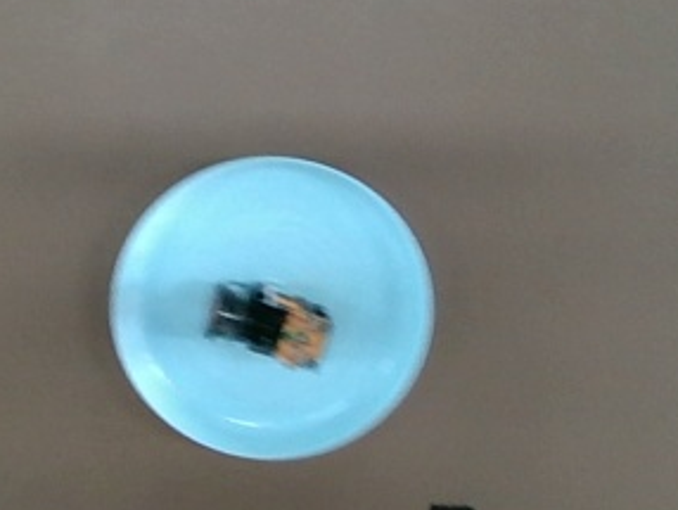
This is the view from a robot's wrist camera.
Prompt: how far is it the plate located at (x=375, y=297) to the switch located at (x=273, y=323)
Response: 2.7 inches.

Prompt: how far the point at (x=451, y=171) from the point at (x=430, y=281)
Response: 2.6 inches.

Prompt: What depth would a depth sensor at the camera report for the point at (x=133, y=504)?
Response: 22.8 inches.

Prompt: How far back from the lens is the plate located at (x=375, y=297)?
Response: 21.8 inches.

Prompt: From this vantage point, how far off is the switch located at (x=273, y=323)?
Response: 20.6 inches.

